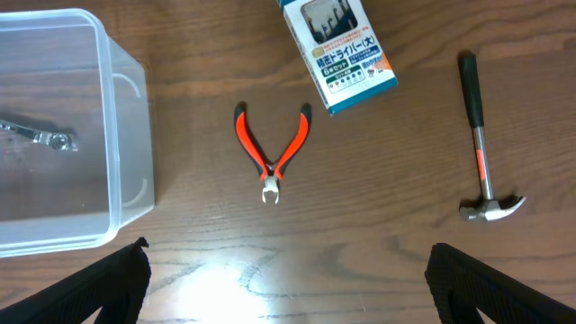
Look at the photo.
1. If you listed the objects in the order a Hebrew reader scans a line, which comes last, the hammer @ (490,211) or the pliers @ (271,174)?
the pliers
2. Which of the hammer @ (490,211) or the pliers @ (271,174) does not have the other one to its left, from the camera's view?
the pliers
